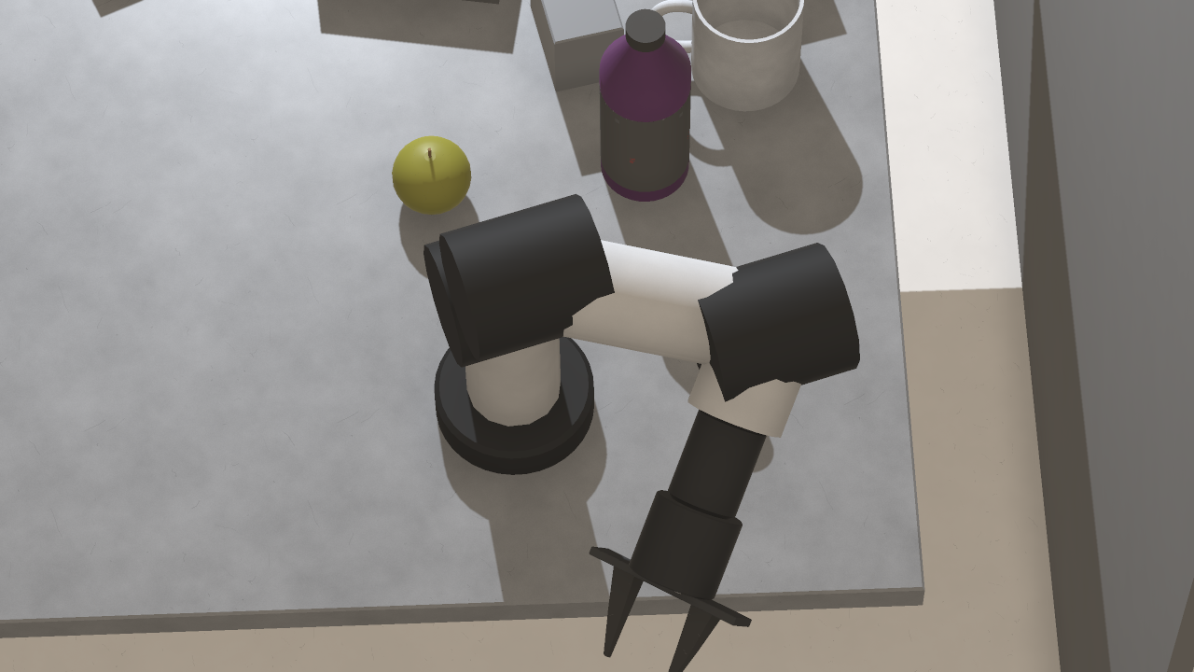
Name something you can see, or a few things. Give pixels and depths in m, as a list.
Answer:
- bottle (645, 110): 3.025 m

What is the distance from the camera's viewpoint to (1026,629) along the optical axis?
12.439ft

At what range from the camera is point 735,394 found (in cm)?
277.2

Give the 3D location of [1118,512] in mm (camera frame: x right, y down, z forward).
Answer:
(434, 147, 3339)

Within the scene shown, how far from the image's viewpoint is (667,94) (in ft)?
9.91

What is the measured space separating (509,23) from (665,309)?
0.53m

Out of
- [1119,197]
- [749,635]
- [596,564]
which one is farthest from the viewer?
[749,635]

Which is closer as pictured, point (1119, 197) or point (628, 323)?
point (628, 323)

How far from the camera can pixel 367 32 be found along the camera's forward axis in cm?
322.1

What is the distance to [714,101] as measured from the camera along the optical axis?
318.4 centimetres

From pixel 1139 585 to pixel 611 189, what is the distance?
0.54 meters

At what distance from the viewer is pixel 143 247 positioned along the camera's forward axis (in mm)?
3126

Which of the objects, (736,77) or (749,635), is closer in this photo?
(736,77)

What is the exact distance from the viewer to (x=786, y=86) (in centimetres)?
317.5

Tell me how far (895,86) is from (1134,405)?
3.028ft

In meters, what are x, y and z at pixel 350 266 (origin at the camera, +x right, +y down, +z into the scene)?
(-0.192, -0.054, 3.116)

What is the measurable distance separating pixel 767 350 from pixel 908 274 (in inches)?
48.70

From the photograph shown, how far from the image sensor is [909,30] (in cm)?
411.8
